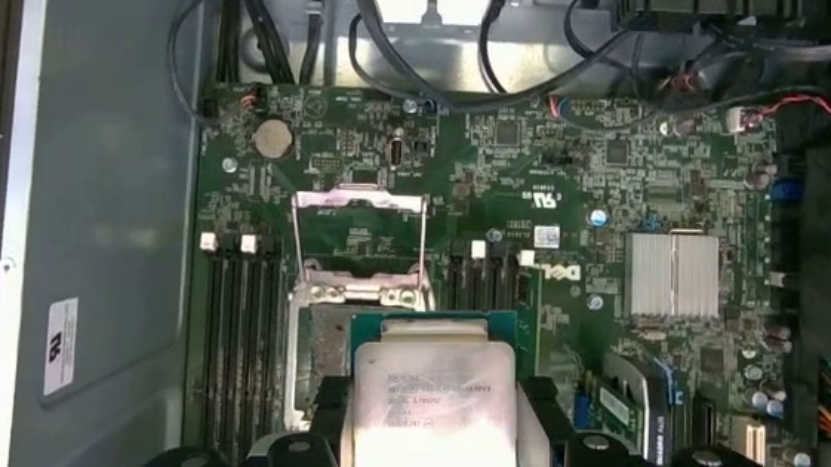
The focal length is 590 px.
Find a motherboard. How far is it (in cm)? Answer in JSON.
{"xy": [622, 240], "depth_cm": 30.6}
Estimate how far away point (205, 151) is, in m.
0.31
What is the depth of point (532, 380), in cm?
15.3
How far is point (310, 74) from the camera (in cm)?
32.7
